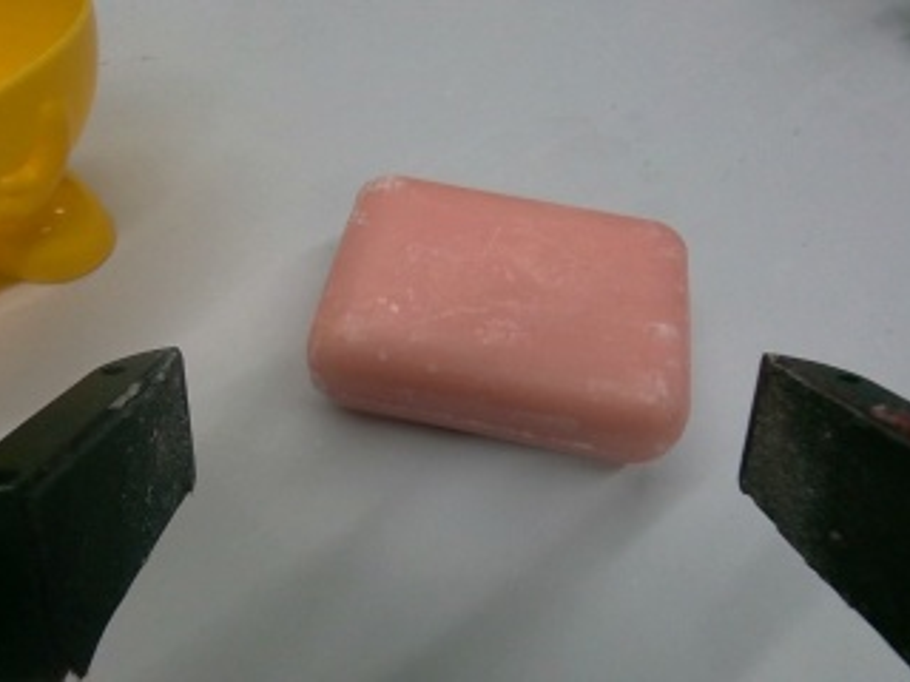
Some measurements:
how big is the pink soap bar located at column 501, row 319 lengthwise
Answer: Around 7.4 centimetres
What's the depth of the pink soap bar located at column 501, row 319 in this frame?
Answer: Around 12.3 centimetres
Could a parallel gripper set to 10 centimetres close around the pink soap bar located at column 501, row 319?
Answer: Yes
